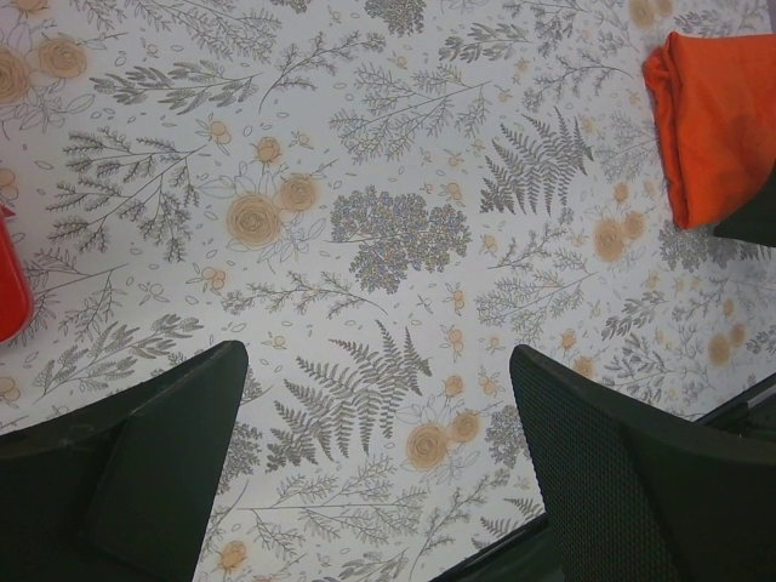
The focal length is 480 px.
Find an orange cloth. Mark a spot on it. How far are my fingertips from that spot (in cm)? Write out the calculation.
Where the fingertips would meet: pixel (374, 353), depth ≈ 14.9 cm
Orange cloth: pixel (712, 85), depth ≈ 51.9 cm
Ahead = object depth − fingertip depth = 51.9 − 14.9 = 37.0 cm
Right of the fingertips ≈ 37.0 cm
Down from the fingertips ≈ -25.0 cm
Straight-line distance = √(ahead² + right² + down²) = √(37.0² + 37.0² + (-25.0)²) = 58.0 cm
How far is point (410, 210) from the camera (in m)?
0.409
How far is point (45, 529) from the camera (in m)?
0.063
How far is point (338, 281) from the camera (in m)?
0.383
